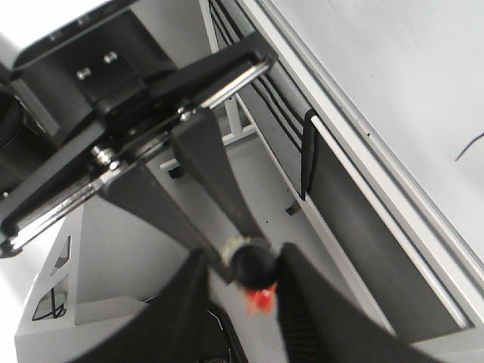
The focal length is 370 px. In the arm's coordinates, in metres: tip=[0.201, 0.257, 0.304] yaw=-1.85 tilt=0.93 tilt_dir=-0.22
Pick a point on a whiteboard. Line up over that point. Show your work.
Whiteboard: at (393, 61)
Spot straight below the gripper: (247, 274)
Error right in the image ≈ 0.108 m
Error up in the image ≈ 0.184 m
Image right, in the arm's axes = (cos(yaw), sin(yaw)) = (cos(-1.85), sin(-1.85)) = (-0.276, -0.961)
Image up, in the arm's axes = (-sin(yaw), cos(yaw)) = (0.961, -0.276)
Move = error right · image right + error up · image up = 0.108 · (-0.276, -0.961) + 0.184 · (0.961, -0.276) = (0.147, -0.155) m
Target = tip + move = (0.201, 0.257) + (0.147, -0.155) = (0.348, 0.102) m
Length of the move = √(0.147² + (-0.155)²) = 0.214 m
Already lined up (within 0.02 m)? 0.214 ≥ 0.02, so no
